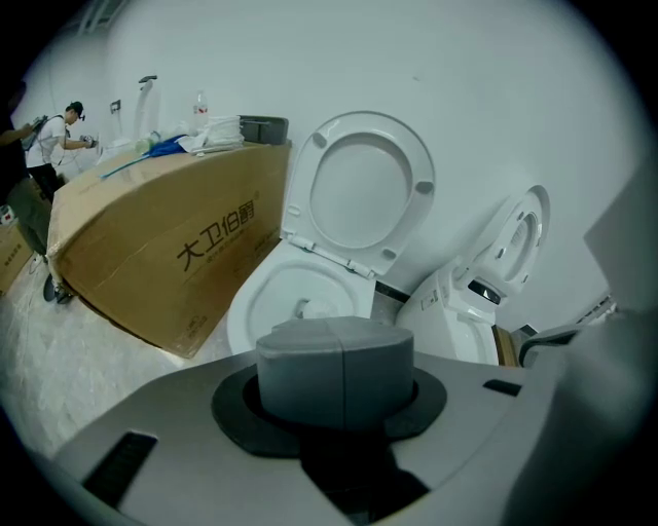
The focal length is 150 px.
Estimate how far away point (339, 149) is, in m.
0.323
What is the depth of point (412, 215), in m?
0.350
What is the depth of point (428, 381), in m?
0.060
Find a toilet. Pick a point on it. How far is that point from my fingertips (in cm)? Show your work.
Where the fingertips would meet: pixel (339, 335), depth ~ 11.0 cm
Toilet: pixel (360, 194), depth ~ 37.3 cm
Ahead = object depth - fingertip depth = 37.3 - 11.0 = 26.3 cm
Right of the fingertips ~ 7.2 cm
Down from the fingertips ~ -23.2 cm
Total distance = sqrt(ahead**2 + right**2 + down**2) = sqrt(26.3**2 + 7.2**2 + (-23.2)**2) = 35.8 cm
